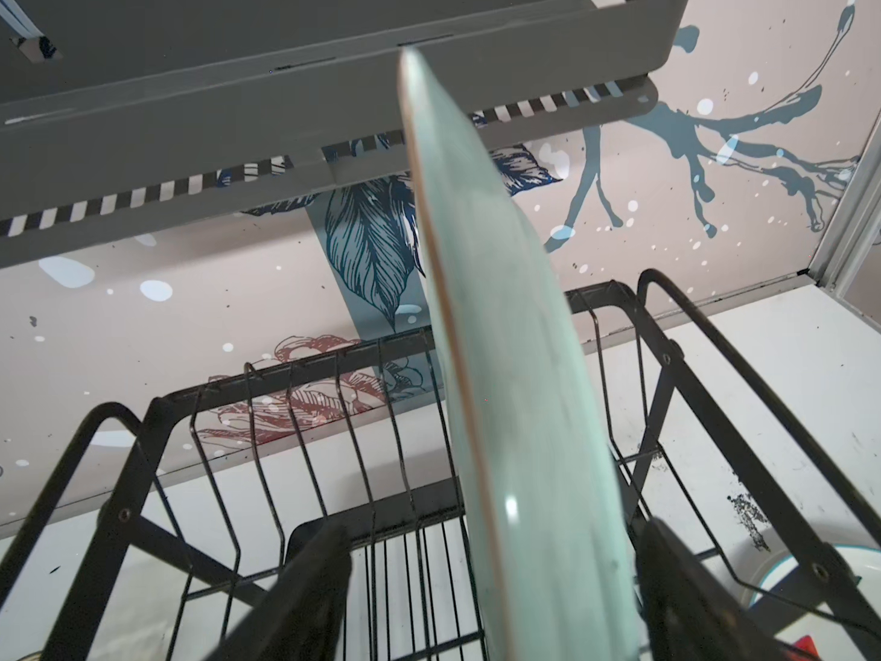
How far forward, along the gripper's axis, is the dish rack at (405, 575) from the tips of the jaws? Approximately 0.153 m.
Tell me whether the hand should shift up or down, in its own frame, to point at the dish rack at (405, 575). The gripper should go down.
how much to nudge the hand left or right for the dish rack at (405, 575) About 0.069 m to the left.
